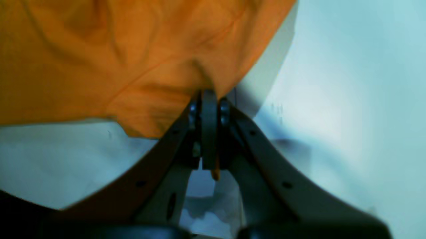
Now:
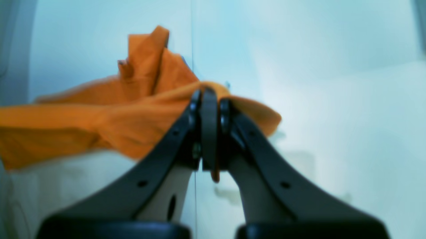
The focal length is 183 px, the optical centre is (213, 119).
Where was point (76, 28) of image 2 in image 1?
out of view
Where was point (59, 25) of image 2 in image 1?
out of view
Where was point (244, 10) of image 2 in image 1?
out of view
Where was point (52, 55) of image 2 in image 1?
out of view
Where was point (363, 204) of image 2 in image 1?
out of view
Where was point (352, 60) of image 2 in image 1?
out of view
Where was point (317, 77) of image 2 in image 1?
out of view
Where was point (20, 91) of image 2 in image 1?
out of view
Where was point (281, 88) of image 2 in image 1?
out of view
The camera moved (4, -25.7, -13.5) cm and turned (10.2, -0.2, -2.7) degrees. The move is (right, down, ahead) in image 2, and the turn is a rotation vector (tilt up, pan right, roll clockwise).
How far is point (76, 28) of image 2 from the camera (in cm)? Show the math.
Match in image 1: out of view, so can't triangulate
Estimated depth ~ 39.8 cm
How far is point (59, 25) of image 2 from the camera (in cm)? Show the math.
Match in image 1: out of view, so can't triangulate
Estimated depth ~ 41.5 cm
